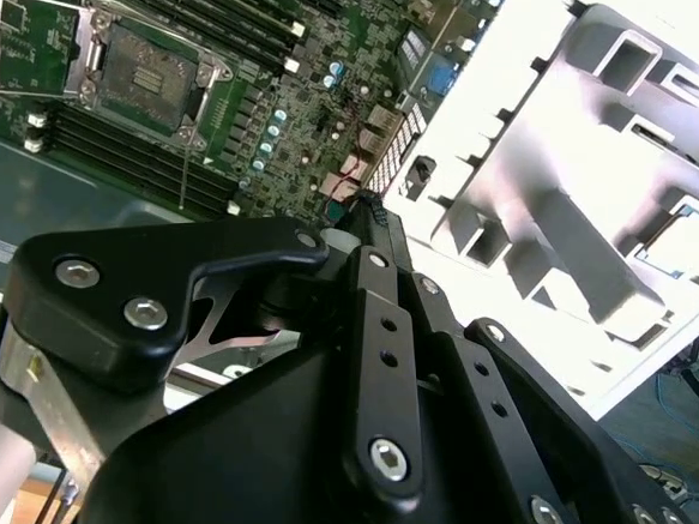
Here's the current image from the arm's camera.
**I'd like the distance from the camera to pixel (377, 211).
1. 8 cm 2. 61 cm 3. 31 cm 4. 16 cm**
4

**I'd like the distance from the camera to pixel (597, 197).
1. 75 cm 2. 38 cm 3. 19 cm**
2

**I'd like the distance from the camera to pixel (125, 130).
1. 34 cm 2. 20 cm**
1

